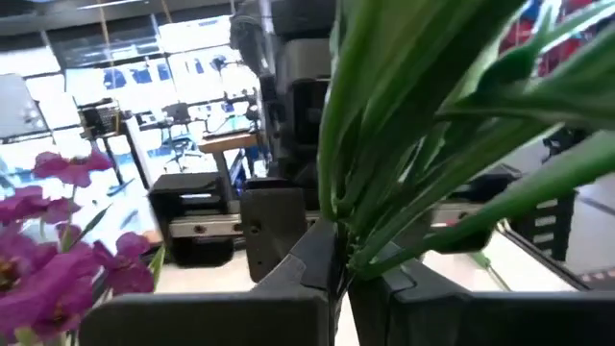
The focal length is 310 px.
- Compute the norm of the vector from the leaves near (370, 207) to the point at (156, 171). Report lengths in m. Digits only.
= 4.19
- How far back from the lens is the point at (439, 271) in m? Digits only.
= 0.48
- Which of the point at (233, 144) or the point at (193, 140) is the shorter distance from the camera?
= point at (233, 144)
